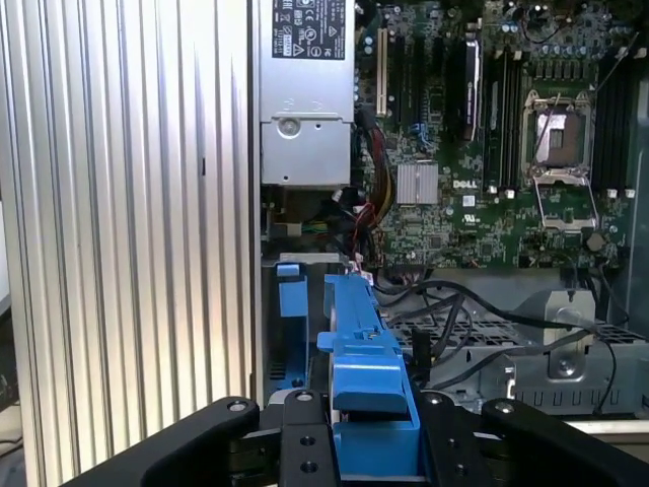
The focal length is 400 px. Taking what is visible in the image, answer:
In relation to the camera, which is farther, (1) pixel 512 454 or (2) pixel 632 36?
(2) pixel 632 36

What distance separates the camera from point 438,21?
1.375 feet

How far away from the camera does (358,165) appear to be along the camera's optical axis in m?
0.418

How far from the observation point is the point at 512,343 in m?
0.375

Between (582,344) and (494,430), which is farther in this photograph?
(582,344)

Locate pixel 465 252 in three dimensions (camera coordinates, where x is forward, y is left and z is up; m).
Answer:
(0.446, -0.157, -0.007)

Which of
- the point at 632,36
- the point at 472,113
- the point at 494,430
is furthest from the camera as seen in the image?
the point at 632,36

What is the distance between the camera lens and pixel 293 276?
0.299m

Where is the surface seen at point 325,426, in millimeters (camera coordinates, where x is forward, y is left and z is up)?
(87, 0, -40)

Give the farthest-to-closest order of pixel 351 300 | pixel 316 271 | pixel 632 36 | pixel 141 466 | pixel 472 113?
pixel 632 36, pixel 472 113, pixel 316 271, pixel 351 300, pixel 141 466

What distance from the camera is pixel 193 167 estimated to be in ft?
1.466

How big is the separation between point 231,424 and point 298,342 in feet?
0.886

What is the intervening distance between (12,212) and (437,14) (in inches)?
20.45

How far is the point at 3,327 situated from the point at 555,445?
2.038 feet

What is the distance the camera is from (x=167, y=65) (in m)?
0.433

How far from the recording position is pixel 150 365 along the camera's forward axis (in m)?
0.465

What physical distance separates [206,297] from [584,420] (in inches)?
16.01

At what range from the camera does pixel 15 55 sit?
423 millimetres

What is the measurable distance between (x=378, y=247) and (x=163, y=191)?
9.86 inches

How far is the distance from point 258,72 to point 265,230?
113 mm

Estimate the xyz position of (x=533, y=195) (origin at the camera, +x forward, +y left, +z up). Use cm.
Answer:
(44.1, -23.2, 5.7)

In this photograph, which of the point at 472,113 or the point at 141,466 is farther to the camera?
the point at 472,113

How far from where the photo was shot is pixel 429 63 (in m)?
0.421
